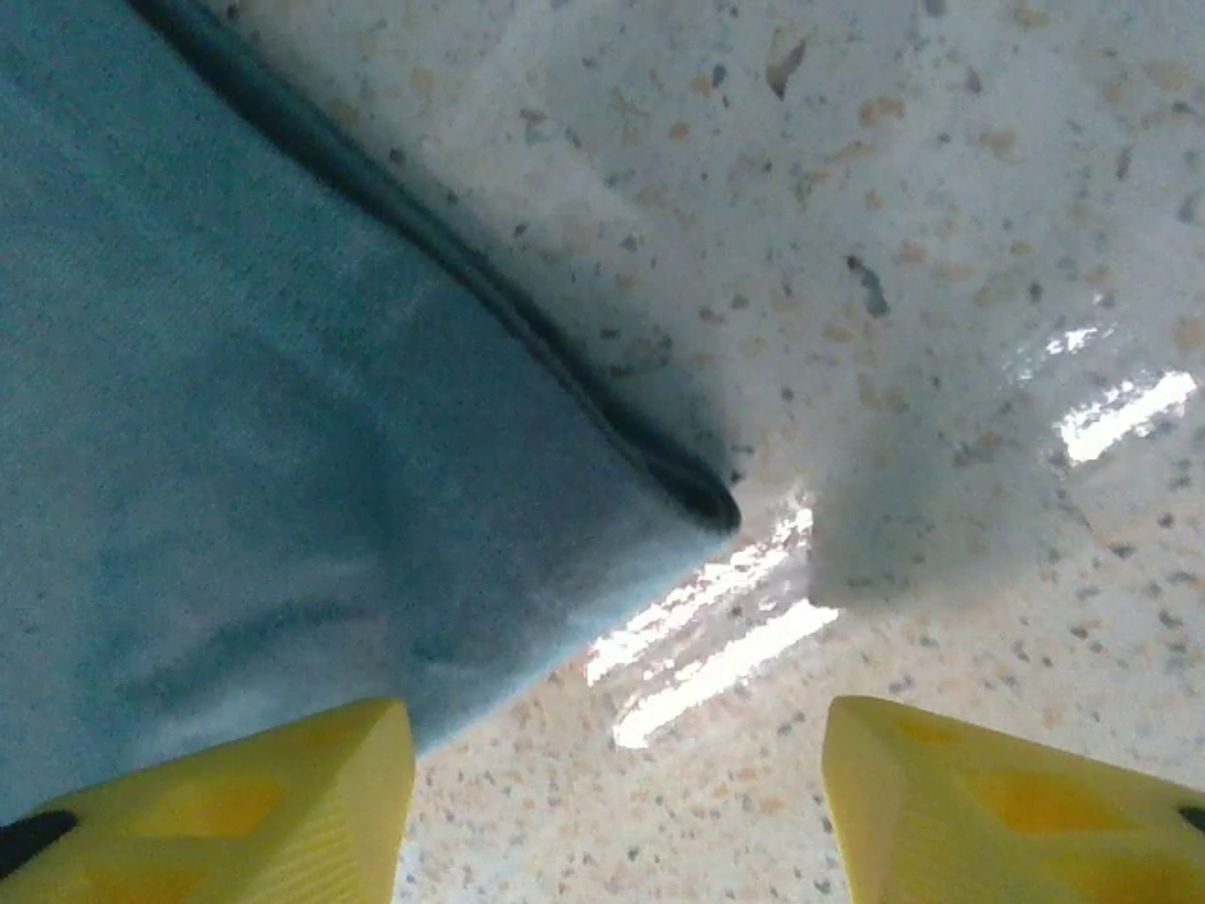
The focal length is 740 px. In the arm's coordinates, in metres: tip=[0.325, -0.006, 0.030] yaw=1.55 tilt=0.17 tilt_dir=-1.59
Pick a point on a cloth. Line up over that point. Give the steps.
Cloth: at (315, 475)
Spot straight below the gripper: (637, 632)
Offset right in the picture ~ -0.046 m
Offset up in the picture ~ 0.025 m
Picture right, in the arm's axes = (cos(yaw), sin(yaw)) = (cos(1.55), sin(1.55)) = (0.021, 1.000)
Picture up, in the arm's axes = (-sin(yaw), cos(yaw)) = (-1.000, 0.021)
Move = offset right * picture right + offset up * picture up = -0.046 * (0.021, 1.000) + 0.025 * (-1.000, 0.021) = (-0.026, -0.045) m
Goal = tip + move = (0.325, -0.006) + (-0.026, -0.045) = (0.299, -0.051) m
Length of the move = sqrt((-0.026)**2 + (-0.045)**2) = 0.052 m
Lined up before moving (within 0.02 m)? 0.052 >= 0.02, so no
